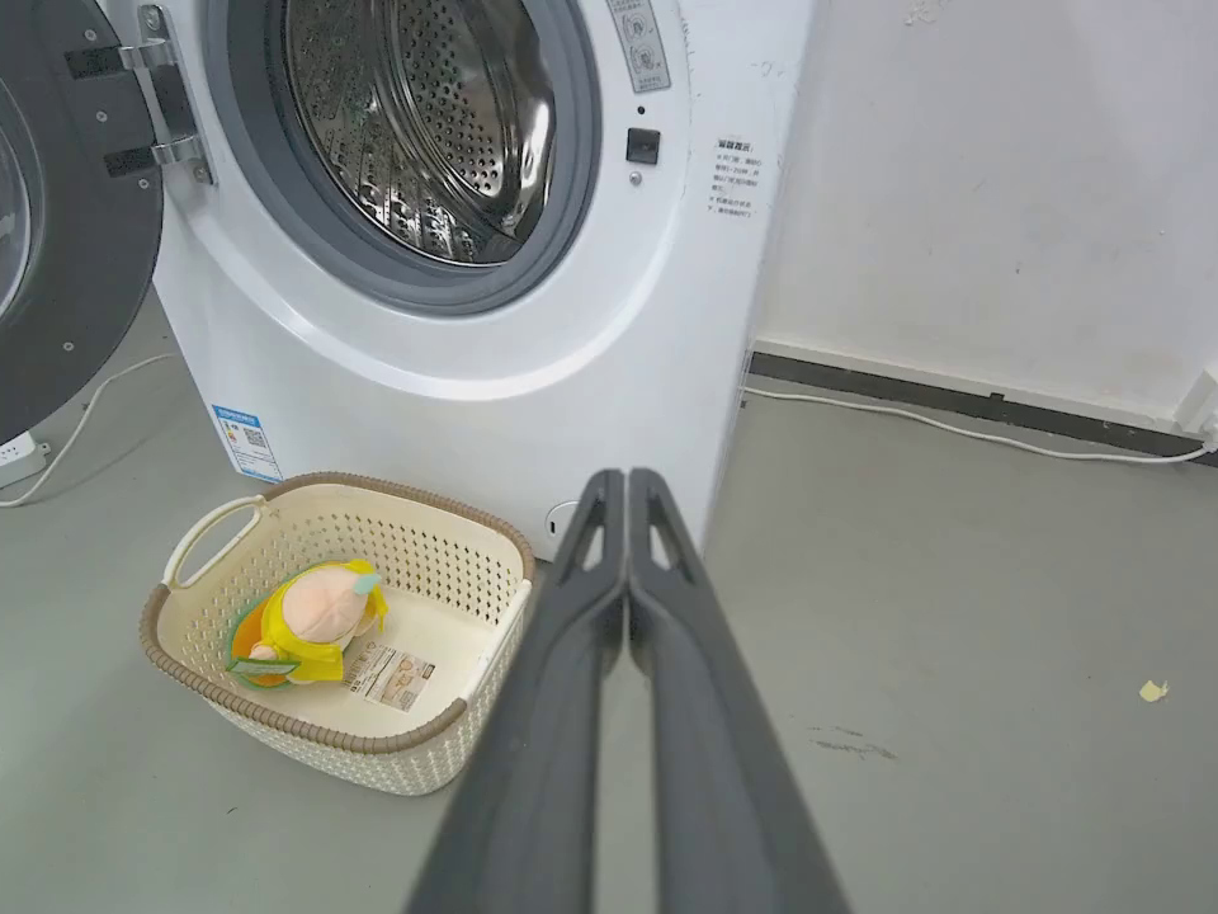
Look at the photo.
- length of the yellow toy: 14.4 cm.
- sensor-to-washing machine distance: 56.3 cm.
- spatial distance the washing machine located at (437, 306) to the paper label located at (391, 674): 36.4 cm.
- the yellow toy breadth: 9.7 cm.
- the paper label located at (391, 674) range from camera: 61.8 cm.
